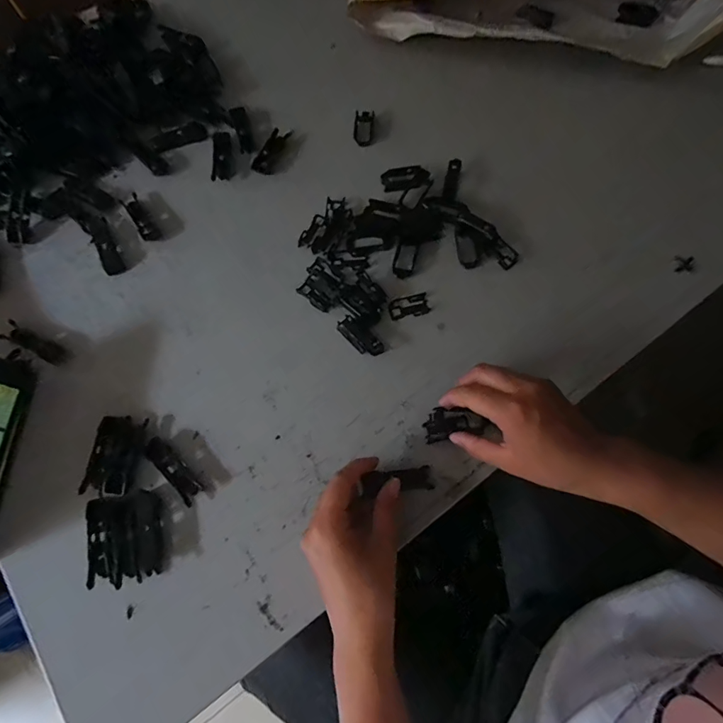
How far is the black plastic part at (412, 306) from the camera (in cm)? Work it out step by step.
Endpoints: (388, 311), (428, 302)
Physical span: about 4.1 cm
Apparent span = sqrt((428 - 388)^2 + (311 - 302)^2) = 41 px
Focal length: about 440 px
Depth = focal length * physical span / apparent span = 440 * 4.1 / 41 = 44.0 cm
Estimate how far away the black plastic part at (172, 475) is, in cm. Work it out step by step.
Endpoints: (149, 439), (196, 495)
Physical span: about 6.3 cm
Apparent span = sqrt((196 - 149)^2 + (495 - 439)^2) = 73 px
Depth = focal length * physical span / apparent span = 440 * 6.3 / 73 = 38.0 cm
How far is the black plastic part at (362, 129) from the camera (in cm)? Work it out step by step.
Endpoints: (364, 110), (363, 147)
Physical span: about 4.3 cm
Apparent span = sqrt((364 - 363)^2 + (147 - 110)^2) = 37 px
Depth = focal length * physical span / apparent span = 440 * 4.3 / 37 = 51.1 cm
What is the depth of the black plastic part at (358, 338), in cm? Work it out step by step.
Endpoints: (345, 316), (382, 353)
Physical span: about 5.1 cm
Apparent span = sqrt((382 - 345)^2 + (353 - 316)^2) = 52 px
Depth = focal length * physical span / apparent span = 440 * 5.1 / 52 = 43.2 cm
